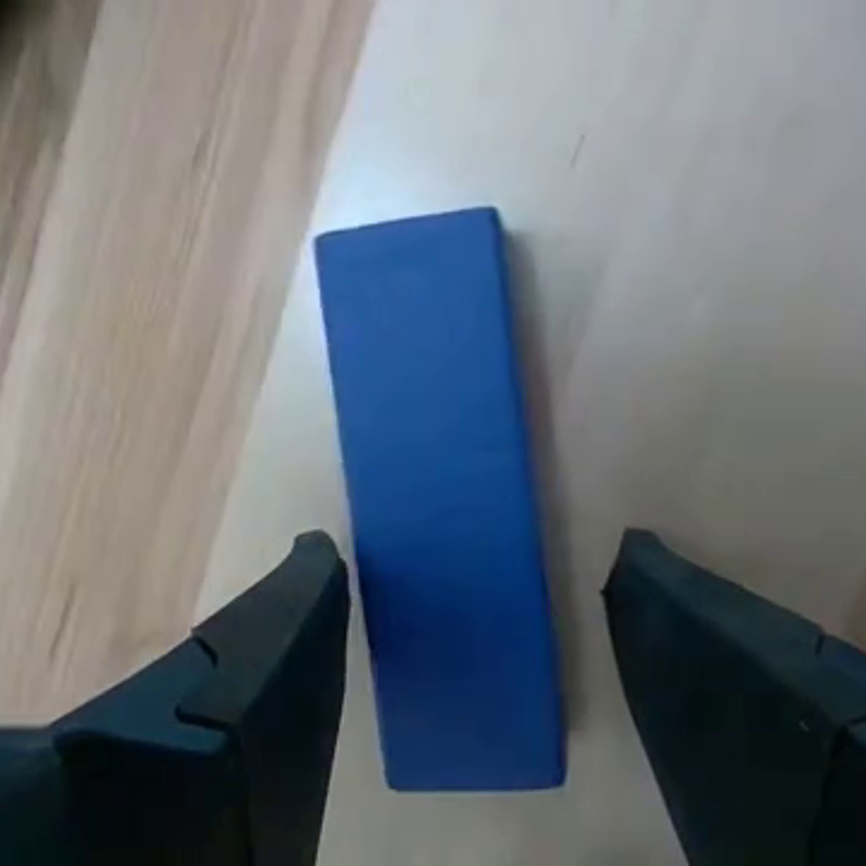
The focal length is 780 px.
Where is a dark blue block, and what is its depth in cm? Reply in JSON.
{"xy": [414, 277], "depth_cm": 10.1}
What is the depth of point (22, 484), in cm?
12.8
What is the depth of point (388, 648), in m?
0.11
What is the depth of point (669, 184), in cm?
10.1
